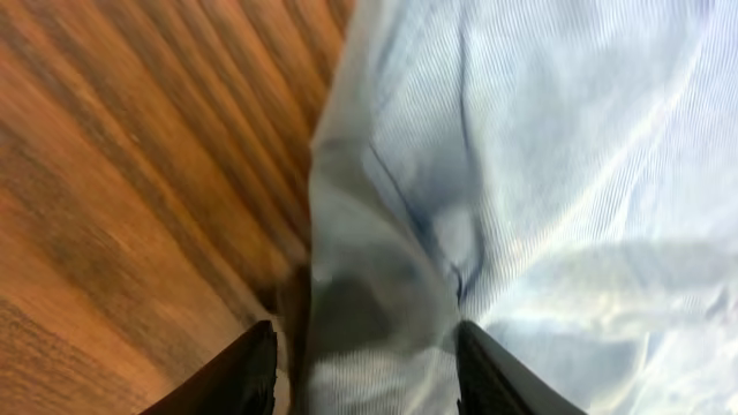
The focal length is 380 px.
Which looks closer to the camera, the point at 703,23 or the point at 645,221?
the point at 703,23

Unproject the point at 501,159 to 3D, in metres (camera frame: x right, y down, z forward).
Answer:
(0.034, -0.013, 0.096)

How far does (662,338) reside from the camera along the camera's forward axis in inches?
5.42

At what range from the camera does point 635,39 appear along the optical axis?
0.09 m

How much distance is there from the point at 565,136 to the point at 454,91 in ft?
0.11

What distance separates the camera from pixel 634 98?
0.314 ft

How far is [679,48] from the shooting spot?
9.1 cm

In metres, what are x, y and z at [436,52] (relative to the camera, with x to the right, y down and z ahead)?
(0.015, -0.035, 0.082)

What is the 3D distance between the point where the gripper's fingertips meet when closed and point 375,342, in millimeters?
13

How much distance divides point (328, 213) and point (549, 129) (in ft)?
0.20

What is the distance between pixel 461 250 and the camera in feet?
0.35

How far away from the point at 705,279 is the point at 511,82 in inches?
4.23

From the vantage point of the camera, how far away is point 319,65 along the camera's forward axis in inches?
3.13

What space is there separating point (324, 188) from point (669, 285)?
123 mm

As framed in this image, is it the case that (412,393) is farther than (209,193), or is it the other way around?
(412,393)

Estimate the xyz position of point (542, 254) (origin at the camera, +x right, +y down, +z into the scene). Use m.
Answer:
(0.051, 0.014, 0.111)

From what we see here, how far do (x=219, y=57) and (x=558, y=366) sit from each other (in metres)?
0.15

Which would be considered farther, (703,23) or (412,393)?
(412,393)

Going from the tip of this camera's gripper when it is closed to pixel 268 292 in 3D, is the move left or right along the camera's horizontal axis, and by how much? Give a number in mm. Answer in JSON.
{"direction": "left", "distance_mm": 26}

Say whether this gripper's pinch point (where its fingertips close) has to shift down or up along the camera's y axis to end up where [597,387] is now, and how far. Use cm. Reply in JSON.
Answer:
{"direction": "down", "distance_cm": 3.6}

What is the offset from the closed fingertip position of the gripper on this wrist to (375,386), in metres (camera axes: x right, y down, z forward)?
(0.003, 0.021, 0.019)

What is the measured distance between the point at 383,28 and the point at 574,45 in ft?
0.15

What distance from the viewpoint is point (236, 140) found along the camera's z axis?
0.08 m

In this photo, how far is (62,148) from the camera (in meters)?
0.08

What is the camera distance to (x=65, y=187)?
0.265ft
